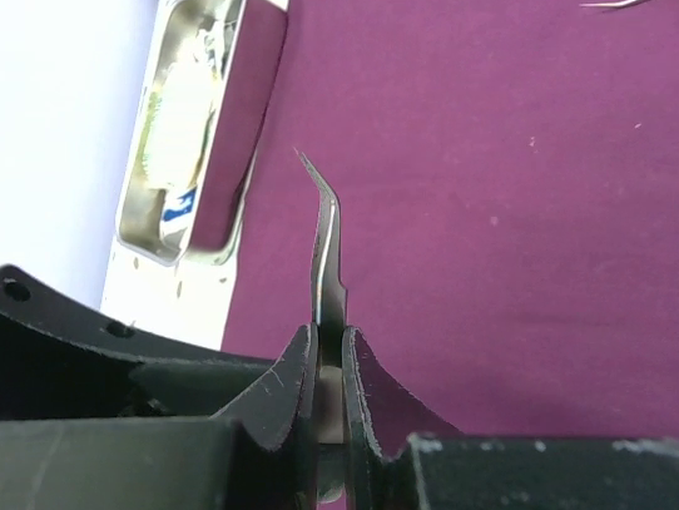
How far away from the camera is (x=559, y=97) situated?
23.0 cm

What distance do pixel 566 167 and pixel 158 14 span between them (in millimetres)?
601

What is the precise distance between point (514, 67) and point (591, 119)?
0.172ft

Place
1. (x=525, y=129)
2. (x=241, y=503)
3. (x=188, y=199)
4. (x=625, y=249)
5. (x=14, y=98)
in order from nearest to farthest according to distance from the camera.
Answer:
1. (x=241, y=503)
2. (x=625, y=249)
3. (x=525, y=129)
4. (x=188, y=199)
5. (x=14, y=98)

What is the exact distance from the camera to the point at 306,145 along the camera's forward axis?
35.8cm

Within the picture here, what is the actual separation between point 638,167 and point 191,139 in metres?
0.343

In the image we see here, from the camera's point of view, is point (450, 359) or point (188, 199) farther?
point (188, 199)

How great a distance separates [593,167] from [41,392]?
8.98 inches

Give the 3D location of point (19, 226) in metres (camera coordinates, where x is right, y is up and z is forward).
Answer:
(-0.393, 0.035, 0.598)

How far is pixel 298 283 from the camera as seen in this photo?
13.28 inches

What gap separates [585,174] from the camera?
0.215 meters

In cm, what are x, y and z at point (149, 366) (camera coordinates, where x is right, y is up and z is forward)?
(-6.0, -3.5, 15.4)

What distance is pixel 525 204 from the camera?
0.232 metres

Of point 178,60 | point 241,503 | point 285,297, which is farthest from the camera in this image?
point 178,60

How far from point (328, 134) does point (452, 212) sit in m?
0.121

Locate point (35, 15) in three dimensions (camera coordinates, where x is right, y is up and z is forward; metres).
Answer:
(-0.368, 0.289, 0.602)

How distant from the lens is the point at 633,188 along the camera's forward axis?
201mm

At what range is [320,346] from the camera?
132 millimetres

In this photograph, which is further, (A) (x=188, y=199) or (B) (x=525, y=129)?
(A) (x=188, y=199)

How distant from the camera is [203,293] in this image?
1.411 feet

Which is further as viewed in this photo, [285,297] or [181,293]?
[181,293]

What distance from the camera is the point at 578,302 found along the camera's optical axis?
0.681 feet

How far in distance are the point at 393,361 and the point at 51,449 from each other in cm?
24.7
